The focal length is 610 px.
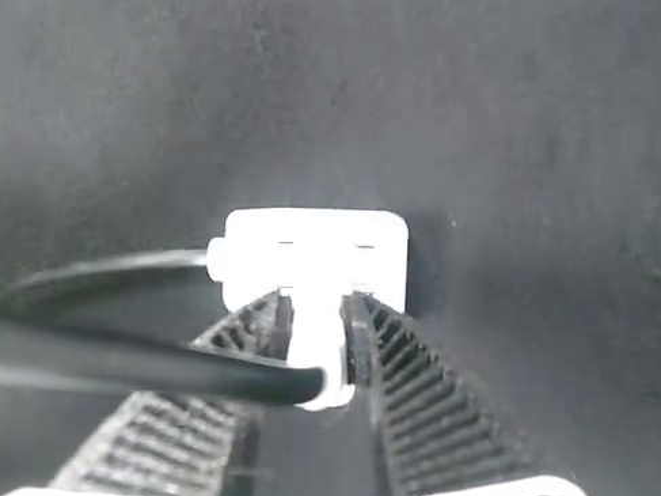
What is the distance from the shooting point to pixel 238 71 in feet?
0.605

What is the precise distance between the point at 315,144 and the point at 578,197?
0.075 m

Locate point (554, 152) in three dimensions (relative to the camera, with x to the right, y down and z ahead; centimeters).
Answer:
(6.0, -2.6, 16.4)

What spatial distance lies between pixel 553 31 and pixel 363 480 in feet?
0.443

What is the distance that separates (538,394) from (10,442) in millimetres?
166

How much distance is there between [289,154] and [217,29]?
44 millimetres

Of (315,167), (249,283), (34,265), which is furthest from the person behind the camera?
(34,265)

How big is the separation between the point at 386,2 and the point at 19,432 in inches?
6.96

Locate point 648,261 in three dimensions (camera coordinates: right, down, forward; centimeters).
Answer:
(8.3, 0.4, 15.9)

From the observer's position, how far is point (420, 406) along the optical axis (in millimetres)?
95

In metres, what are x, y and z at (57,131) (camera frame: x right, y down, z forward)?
(-0.087, -0.037, 0.200)

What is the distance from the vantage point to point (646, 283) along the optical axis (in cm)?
15.9

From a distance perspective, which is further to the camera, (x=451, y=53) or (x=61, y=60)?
(x=61, y=60)

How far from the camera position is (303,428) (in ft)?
0.596

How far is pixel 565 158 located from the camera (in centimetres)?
16.4

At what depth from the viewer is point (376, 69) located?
17.5 centimetres

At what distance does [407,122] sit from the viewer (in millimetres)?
173

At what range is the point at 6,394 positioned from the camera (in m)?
0.206

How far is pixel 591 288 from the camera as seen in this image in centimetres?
16.2

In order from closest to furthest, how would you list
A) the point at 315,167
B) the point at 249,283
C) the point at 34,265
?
the point at 249,283
the point at 315,167
the point at 34,265

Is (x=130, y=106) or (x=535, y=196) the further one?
(x=130, y=106)

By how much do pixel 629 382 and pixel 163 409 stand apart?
4.85 inches
